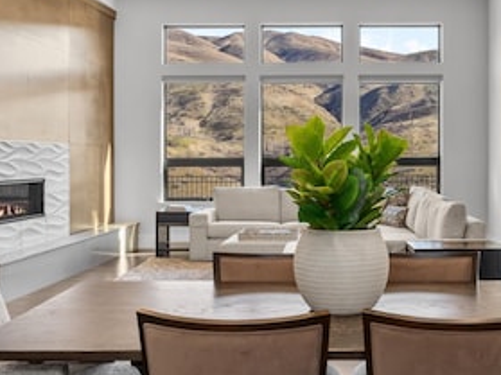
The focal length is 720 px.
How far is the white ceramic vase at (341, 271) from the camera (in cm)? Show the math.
Opposite edges: (293, 271), (389, 271)
Real span: about 28.2 cm
Apparent span = 389 - 293 = 96 px
Distance = focal length * real span / apparent span = 720 * 28.2 / 96 = 211.5 cm
